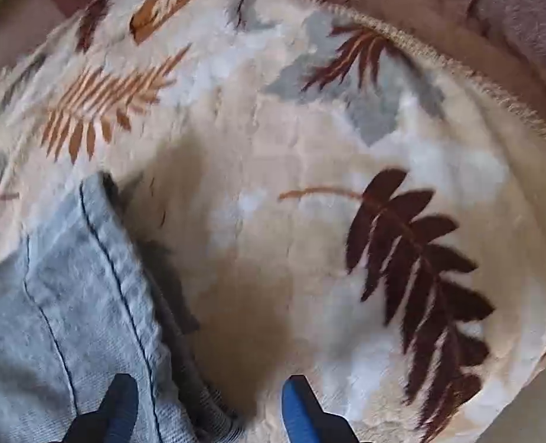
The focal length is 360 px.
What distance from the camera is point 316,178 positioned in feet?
0.598

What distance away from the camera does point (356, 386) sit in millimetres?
135

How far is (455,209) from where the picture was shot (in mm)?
160

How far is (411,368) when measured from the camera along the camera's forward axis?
135 mm

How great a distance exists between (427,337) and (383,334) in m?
0.020

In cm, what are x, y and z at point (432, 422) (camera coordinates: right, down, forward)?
(7.3, 8.1, 12.9)

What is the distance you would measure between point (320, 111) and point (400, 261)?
10.1cm

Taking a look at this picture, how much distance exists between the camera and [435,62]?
0.702ft

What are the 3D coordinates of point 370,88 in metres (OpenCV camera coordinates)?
(0.061, -0.082, 0.206)

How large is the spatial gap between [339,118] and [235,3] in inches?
8.36

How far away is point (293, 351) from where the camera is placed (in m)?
0.143

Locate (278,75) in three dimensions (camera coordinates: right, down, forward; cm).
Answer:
(0.7, -10.1, 23.8)

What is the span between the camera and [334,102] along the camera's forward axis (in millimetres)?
209

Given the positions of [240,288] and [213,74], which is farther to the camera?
[213,74]

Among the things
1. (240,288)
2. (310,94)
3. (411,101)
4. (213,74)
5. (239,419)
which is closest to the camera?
(239,419)

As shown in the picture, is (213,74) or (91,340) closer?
(91,340)

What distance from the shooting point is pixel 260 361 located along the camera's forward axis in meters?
0.143

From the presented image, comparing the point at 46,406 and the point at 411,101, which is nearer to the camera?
the point at 46,406

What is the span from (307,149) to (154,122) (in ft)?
0.387

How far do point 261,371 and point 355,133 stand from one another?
0.132 m

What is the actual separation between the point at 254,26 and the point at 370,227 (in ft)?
0.720

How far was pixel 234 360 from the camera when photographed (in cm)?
14.5

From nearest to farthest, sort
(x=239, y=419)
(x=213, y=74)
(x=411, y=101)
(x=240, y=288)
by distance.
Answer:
(x=239, y=419) < (x=240, y=288) < (x=411, y=101) < (x=213, y=74)
